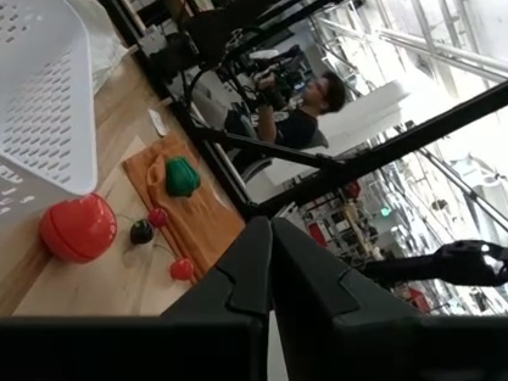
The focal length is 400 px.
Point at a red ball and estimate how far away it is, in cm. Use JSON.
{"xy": [79, 228], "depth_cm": 28.9}
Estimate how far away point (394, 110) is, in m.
3.638
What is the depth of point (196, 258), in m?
0.501
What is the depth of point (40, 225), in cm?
28.9
